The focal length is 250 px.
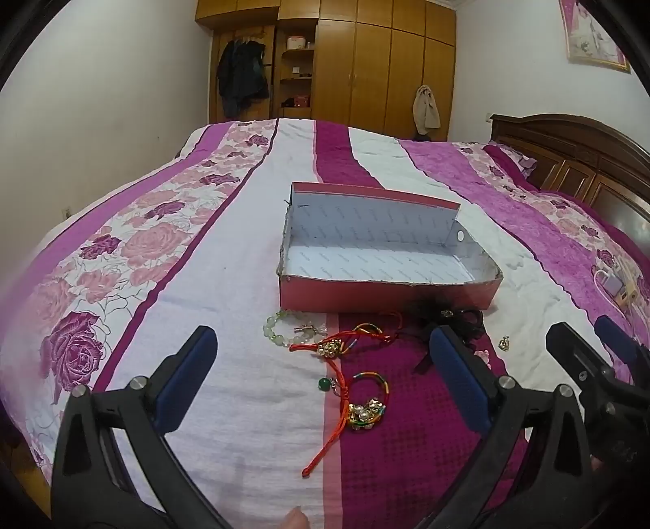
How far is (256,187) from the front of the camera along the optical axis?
22.71 inches

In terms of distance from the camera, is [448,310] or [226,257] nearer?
[448,310]

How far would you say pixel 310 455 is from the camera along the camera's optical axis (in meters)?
0.14

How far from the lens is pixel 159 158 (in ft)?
6.11

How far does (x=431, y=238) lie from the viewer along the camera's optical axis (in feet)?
1.30

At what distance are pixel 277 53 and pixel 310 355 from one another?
334.6 cm

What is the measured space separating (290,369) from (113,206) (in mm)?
606

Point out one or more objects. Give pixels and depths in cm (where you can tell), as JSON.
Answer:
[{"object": "small gold earring", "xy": [505, 344], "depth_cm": 21.7}, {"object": "pale green bead bracelet", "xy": [280, 332]}, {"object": "empty red box", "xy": [386, 295], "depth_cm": 24.2}]

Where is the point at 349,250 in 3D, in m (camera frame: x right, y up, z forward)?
(0.041, 0.013, 0.362)

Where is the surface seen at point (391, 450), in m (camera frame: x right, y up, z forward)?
(0.051, -0.139, 0.137)

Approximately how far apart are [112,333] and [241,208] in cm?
32.7

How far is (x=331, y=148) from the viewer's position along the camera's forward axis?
3.588 ft

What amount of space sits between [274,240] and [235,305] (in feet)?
0.47

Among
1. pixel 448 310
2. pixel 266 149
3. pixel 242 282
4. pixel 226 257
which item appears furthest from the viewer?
pixel 266 149

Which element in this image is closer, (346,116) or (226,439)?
(226,439)

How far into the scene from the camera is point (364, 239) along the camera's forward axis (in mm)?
396

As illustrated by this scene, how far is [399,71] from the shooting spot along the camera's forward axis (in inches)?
79.74

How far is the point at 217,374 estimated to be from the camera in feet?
0.59
